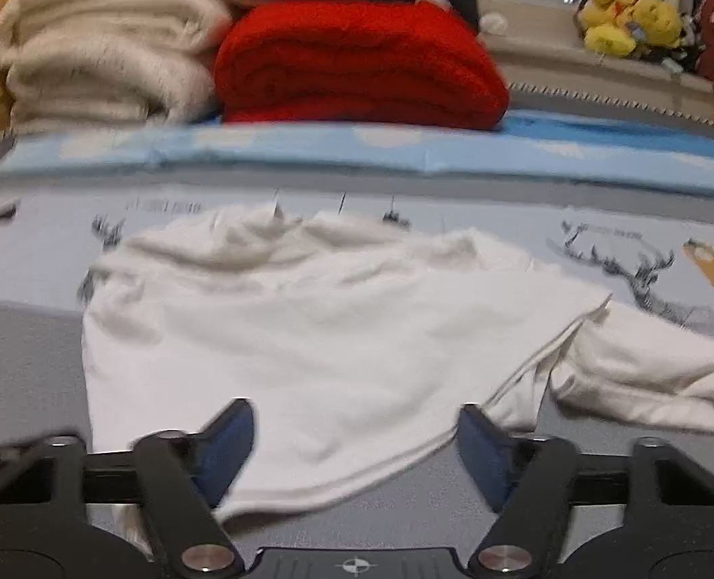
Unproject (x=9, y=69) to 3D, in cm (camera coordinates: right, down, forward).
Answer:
(-92.5, -58.6, 101.6)

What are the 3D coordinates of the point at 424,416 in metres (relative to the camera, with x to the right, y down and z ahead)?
(0.051, 0.096, 0.373)

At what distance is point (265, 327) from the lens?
45.2 cm

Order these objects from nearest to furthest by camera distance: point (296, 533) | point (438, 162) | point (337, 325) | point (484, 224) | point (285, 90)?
point (296, 533) < point (337, 325) < point (484, 224) < point (438, 162) < point (285, 90)

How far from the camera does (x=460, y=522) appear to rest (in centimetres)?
30.3

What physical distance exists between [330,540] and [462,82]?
854 mm

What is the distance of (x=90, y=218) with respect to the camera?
0.670 metres

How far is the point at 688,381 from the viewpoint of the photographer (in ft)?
1.241

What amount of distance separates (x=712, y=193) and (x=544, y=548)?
3.272ft

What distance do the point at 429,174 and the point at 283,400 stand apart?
1.721 feet

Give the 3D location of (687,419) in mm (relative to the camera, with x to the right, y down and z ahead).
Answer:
(283, 111, 356)

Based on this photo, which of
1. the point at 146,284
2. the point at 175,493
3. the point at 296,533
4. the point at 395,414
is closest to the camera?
the point at 175,493

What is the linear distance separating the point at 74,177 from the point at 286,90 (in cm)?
44.9

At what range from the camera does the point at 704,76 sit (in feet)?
4.126

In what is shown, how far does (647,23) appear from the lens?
1.253 meters

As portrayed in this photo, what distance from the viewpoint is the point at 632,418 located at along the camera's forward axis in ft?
1.206

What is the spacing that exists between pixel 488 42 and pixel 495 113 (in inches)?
20.89

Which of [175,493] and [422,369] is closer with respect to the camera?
[175,493]

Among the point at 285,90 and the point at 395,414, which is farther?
the point at 285,90

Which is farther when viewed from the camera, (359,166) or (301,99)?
(301,99)

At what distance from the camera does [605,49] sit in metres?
1.275

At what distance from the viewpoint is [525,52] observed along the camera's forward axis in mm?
1326
